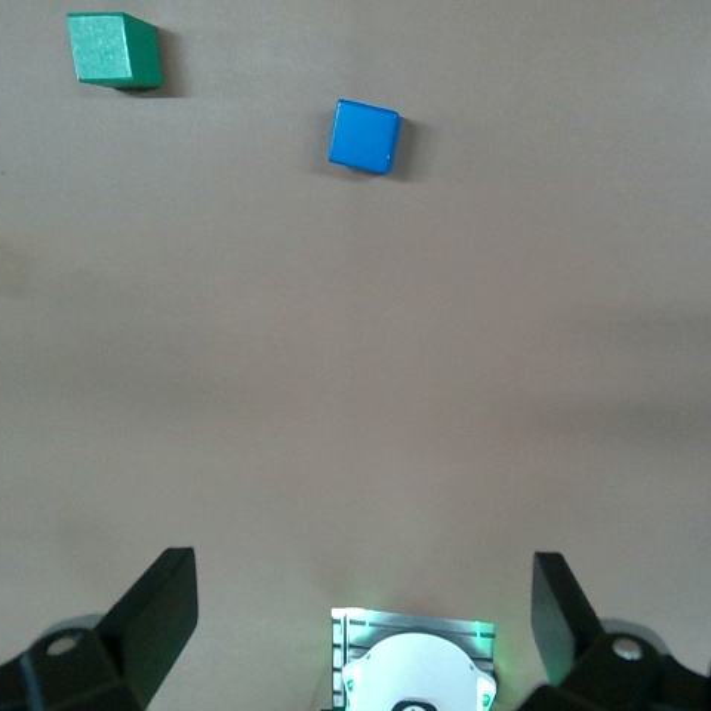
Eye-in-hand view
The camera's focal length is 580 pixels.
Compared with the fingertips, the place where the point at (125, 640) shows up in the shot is lower.
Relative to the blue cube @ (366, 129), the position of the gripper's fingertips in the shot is lower.
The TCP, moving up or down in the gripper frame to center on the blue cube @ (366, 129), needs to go 20.9 cm up.
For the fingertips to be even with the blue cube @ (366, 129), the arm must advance 32.8 cm.
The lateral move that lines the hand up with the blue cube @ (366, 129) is 2.0 cm left.
